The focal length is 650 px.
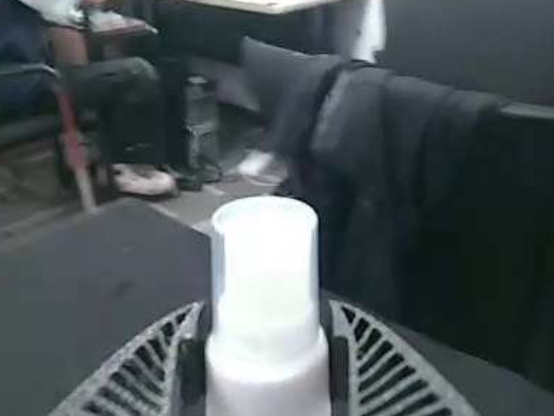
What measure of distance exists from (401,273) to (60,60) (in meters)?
1.470

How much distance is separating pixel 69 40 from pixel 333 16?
0.883 m

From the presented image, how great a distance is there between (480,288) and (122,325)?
0.415 meters

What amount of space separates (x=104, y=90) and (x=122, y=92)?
5.1 centimetres

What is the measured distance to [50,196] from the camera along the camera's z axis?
7.132ft

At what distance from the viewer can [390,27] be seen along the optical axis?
80.9 centimetres

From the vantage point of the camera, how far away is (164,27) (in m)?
2.308

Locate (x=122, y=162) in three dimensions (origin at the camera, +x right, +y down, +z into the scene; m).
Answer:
(-0.494, -0.146, 2.084)

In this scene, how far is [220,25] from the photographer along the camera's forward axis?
2.253 meters

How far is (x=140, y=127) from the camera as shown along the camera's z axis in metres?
2.037

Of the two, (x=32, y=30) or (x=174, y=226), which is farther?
(x=32, y=30)

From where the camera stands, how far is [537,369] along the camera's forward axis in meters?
0.788

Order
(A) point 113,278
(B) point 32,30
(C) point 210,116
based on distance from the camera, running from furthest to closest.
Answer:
(C) point 210,116 > (B) point 32,30 > (A) point 113,278

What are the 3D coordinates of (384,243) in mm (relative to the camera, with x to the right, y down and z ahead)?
(125, 41, 747)

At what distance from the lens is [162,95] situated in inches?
80.05

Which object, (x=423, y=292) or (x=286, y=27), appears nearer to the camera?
(x=423, y=292)

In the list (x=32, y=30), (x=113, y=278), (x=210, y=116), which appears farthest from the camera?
(x=210, y=116)

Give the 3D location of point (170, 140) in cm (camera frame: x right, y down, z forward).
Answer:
(-36.5, -23.1, 223.2)

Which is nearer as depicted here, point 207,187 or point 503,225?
point 503,225

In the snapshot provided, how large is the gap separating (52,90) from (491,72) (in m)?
1.400

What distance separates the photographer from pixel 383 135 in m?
0.695

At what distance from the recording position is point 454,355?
527mm

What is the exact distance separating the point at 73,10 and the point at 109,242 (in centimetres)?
132.7
